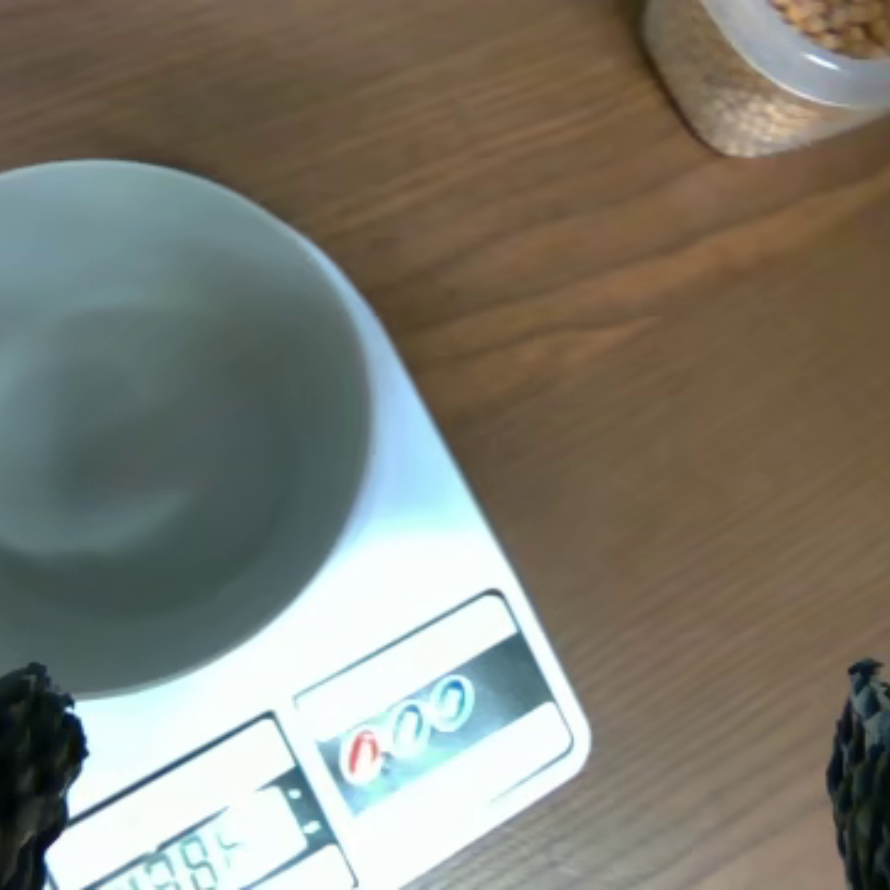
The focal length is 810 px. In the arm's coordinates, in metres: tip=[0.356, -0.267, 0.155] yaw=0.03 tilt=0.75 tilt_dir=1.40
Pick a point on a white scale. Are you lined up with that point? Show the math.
White scale: at (315, 765)
Spot straight below the gripper: (366, 694)
Gap right in the picture ~ -0.014 m
Gap up in the picture ~ -0.020 m
Picture right, in the arm's axes = (cos(yaw), sin(yaw)) = (cos(0.03), sin(0.03)) = (1.000, 0.030)
Picture up, in the arm's axes = (-sin(yaw), cos(yaw)) = (-0.030, 1.000)
Move = gap right * picture right + gap up * picture up = -0.014 * (1.000, 0.030) + (-0.020) * (-0.030, 1.000) = (-0.013, -0.020) m
New position = tip + move = (0.356, -0.267) + (-0.013, -0.020) = (0.343, -0.287) m
Distance to move = sqrt((-0.013)**2 + (-0.020)**2) = 0.024 m
Lined up (within 0.02 m)? 0.024 >= 0.02, so no
